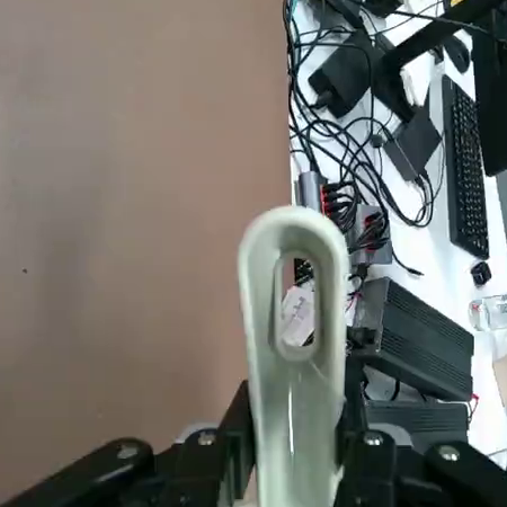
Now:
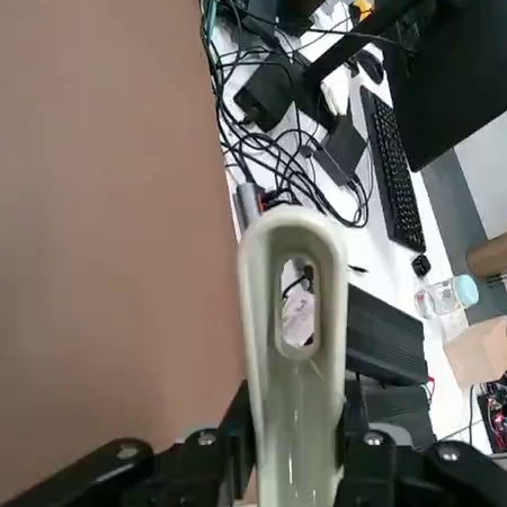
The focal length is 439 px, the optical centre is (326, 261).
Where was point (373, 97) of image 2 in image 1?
[455, 88]
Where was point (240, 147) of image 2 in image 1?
[308, 132]
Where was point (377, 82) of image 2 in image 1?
[462, 72]
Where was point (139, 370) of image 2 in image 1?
[179, 352]
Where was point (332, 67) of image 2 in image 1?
[416, 53]
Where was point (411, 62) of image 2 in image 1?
[503, 55]
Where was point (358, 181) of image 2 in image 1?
[427, 178]
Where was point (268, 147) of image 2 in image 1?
[337, 134]
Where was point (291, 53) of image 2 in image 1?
[374, 35]
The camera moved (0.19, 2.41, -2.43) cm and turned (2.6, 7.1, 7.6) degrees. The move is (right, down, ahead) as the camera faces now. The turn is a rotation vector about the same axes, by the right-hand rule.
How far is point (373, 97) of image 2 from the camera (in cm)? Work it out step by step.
Same point in image 1: (455, 88)
Lens distortion: small
With the camera's turn undone = (455, 88) rotated by (-2.6, -7.1, -7.6) degrees = (375, 103)
Disparity in y = 103 - 97 = 6 px, too small to triangulate
Estimated depth ≈ 107.3 cm
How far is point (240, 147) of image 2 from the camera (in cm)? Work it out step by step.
Same point in image 1: (308, 132)
Lens distortion: small
With the camera's turn undone = (308, 132) rotated by (-2.6, -7.1, -7.6) degrees = (238, 159)
Disparity in y = 159 - 147 = 12 px
Pixels from centre = 159 - 261 = -102 px
Depth = (focal length × move down - pixels from centre × move ahead) / disparity = (439 × 2.41 - (-102) × (-2.43)) / 12 = (1057.99 - 247.86) / 12 = 810.13 / 12 = 67.5 cm
